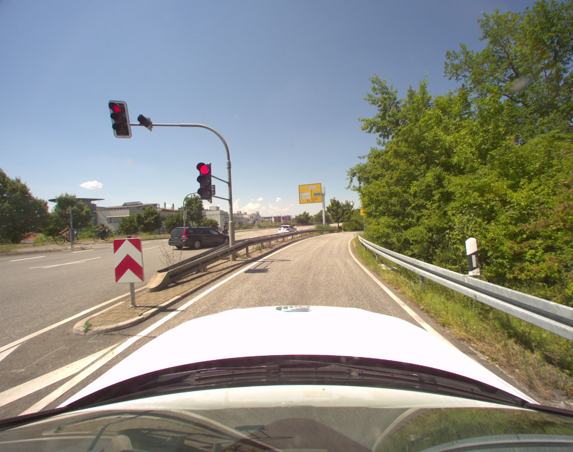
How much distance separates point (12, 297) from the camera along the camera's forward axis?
186 inches

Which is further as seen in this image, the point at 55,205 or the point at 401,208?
the point at 55,205

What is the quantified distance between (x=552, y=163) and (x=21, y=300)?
13.2 meters

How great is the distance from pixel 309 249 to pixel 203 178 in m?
8.38

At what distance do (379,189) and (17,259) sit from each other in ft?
58.7

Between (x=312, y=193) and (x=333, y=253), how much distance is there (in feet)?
93.1

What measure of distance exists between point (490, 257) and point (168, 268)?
7.92 m

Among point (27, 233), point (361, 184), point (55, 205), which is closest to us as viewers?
point (361, 184)

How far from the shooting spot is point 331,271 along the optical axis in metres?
7.13

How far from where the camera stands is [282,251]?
40.7 feet

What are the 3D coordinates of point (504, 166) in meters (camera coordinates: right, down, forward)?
(5.58, -1.50, 5.59)

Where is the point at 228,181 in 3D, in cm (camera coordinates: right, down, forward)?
(-251, -176, 874)

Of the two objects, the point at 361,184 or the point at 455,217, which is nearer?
the point at 455,217

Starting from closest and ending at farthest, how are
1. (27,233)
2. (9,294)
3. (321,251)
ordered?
(9,294) < (321,251) < (27,233)

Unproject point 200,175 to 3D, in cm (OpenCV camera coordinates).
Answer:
(-286, -154, 678)

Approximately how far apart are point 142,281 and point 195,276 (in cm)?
239

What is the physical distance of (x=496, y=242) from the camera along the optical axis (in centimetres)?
490

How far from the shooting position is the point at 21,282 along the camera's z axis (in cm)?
606

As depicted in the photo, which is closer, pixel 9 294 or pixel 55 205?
pixel 9 294

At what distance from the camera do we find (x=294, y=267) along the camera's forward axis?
7865mm

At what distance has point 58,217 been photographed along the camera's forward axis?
3215 centimetres

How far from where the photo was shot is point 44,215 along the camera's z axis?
26.5 meters

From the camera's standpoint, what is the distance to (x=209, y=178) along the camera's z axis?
6.79 metres
